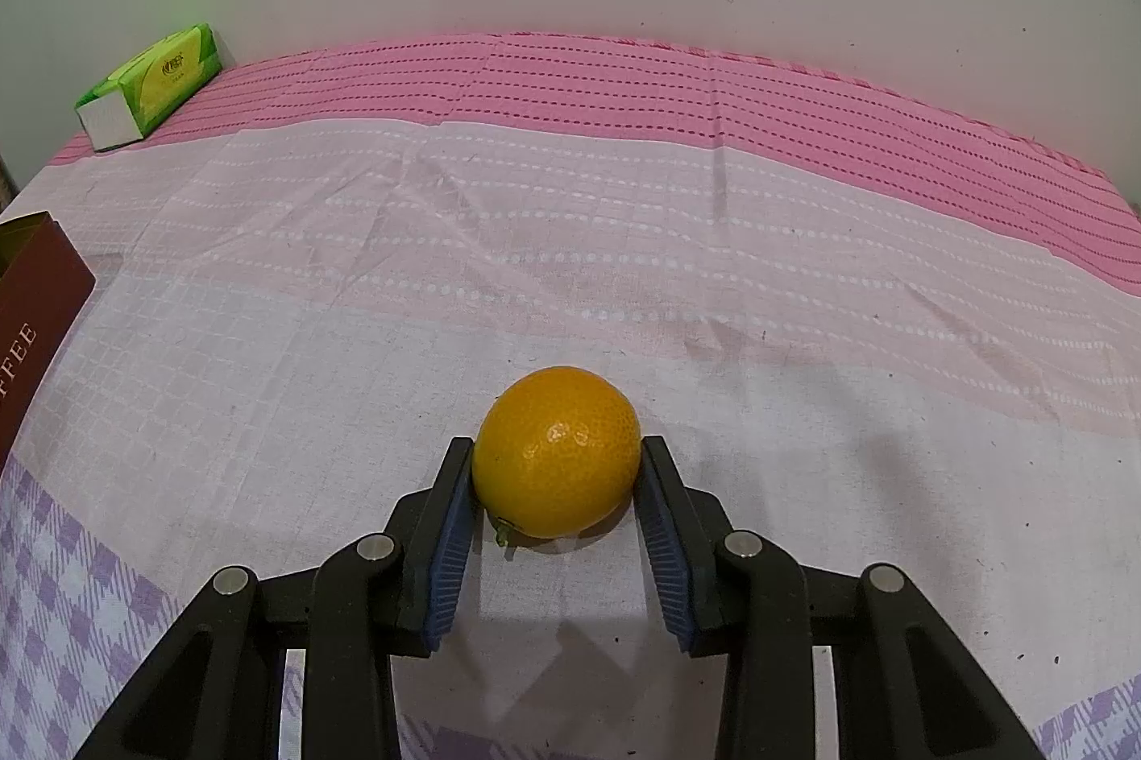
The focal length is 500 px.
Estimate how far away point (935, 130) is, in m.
0.25
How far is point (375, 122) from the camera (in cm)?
25.0
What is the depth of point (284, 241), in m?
0.19
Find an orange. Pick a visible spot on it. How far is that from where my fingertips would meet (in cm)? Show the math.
Where the fingertips would meet: pixel (558, 462), depth ≈ 12.9 cm
Orange: pixel (555, 453), depth ≈ 9.7 cm
Forward = object depth - fingertip depth = 9.7 - 12.9 = -3.2 cm
Right of the fingertips ≈ -0.1 cm
Down from the fingertips ≈ -1.1 cm
Total distance = √(forward² + right² + down²) = √((-3.2)² + (-0.1)² + (-1.1)²) = 3.4 cm
